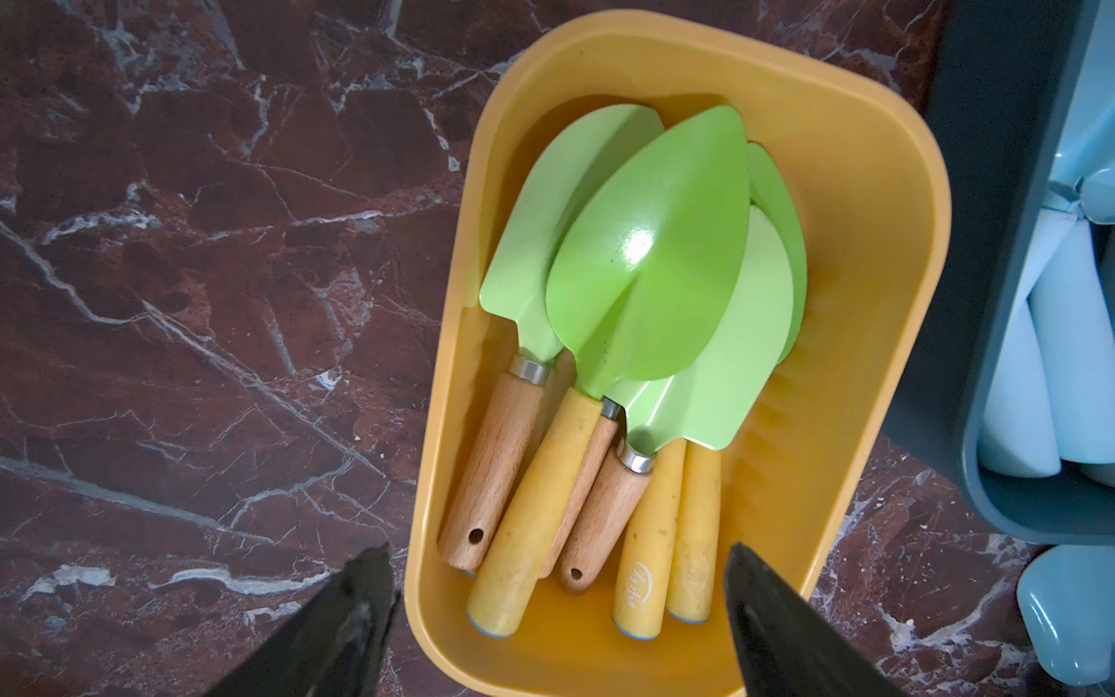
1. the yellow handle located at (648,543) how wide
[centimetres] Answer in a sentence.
Measured across, the yellow handle located at (648,543) comes to 2.2 centimetres.
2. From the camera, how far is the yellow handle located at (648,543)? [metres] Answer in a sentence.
From where the picture was taken, the yellow handle located at (648,543) is about 0.185 metres away.
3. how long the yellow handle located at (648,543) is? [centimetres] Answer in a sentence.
The longest side of the yellow handle located at (648,543) is approximately 8.6 centimetres.
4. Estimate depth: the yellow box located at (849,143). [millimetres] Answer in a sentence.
The camera is separated from the yellow box located at (849,143) by 138 millimetres.
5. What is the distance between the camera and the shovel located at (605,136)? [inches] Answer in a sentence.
Along the camera's viewing axis, the shovel located at (605,136) is 5.7 inches out.
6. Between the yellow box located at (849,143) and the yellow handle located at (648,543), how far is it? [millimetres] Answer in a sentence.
The 3D distance between the yellow handle located at (648,543) and the yellow box located at (849,143) comes to 172 millimetres.
